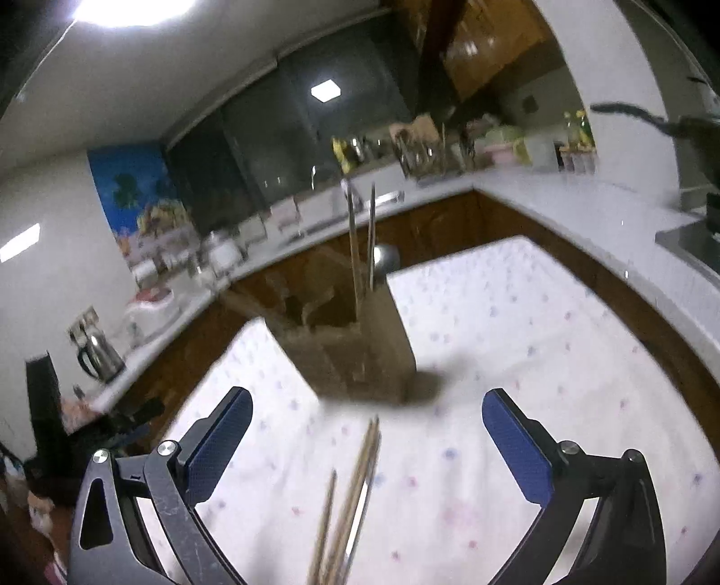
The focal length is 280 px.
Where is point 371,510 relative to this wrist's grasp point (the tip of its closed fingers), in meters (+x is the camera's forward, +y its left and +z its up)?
(0.074, -0.003, -0.146)

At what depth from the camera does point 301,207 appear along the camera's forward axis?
1.812m

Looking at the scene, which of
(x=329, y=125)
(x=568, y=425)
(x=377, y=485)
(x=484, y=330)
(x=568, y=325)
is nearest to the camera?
(x=568, y=425)

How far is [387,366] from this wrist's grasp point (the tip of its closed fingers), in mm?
159

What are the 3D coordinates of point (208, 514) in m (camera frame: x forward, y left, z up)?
(0.235, 0.199, -0.259)

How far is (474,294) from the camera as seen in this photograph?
437mm

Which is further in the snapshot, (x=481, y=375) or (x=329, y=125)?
(x=329, y=125)

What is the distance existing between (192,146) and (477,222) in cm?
234.9

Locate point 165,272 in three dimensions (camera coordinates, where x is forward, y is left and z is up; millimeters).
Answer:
(1562, 1408, 257)

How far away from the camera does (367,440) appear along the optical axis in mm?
279

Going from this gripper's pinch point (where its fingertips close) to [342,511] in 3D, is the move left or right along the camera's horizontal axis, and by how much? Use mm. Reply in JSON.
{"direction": "left", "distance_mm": 24}

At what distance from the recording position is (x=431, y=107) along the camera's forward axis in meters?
1.471

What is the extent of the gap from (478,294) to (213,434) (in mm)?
436

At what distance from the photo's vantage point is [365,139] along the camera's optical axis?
158.0 centimetres

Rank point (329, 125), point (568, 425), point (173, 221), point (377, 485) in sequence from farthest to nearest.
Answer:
point (173, 221)
point (329, 125)
point (377, 485)
point (568, 425)

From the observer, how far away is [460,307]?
42.5 cm

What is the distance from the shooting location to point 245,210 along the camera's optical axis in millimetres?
2030

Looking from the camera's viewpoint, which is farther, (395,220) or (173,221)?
(173,221)

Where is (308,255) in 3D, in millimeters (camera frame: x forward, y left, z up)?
(1405, 300, 279)

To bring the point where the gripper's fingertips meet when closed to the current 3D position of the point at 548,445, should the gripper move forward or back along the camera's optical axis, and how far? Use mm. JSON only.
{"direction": "back", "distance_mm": 67}

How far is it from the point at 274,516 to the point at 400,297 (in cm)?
43.5

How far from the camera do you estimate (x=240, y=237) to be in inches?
77.19

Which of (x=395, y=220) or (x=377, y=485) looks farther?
(x=395, y=220)

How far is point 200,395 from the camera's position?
19.82 inches

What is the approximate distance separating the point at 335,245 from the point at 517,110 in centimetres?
138.9

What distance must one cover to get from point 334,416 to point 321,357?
0.267ft

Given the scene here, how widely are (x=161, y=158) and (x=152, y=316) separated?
174.9 cm
